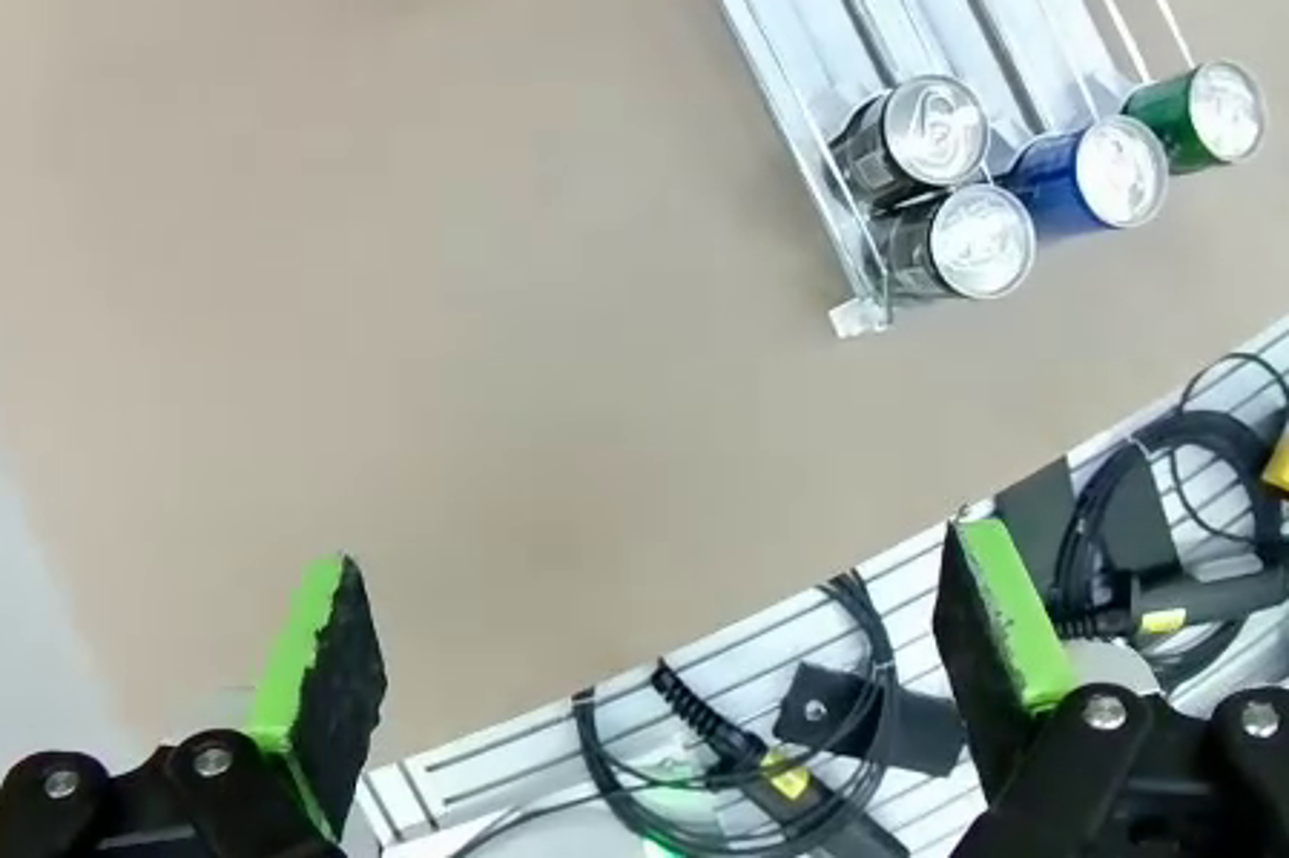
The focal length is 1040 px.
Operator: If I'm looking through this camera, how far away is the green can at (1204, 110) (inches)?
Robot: 17.4 inches
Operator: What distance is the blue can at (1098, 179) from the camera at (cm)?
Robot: 44.0 centimeters
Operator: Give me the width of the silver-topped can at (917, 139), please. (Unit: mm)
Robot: 48 millimeters
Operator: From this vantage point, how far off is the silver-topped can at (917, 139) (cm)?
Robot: 45.1 centimeters
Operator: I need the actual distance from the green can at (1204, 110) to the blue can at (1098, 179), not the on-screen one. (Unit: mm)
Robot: 75 millimeters
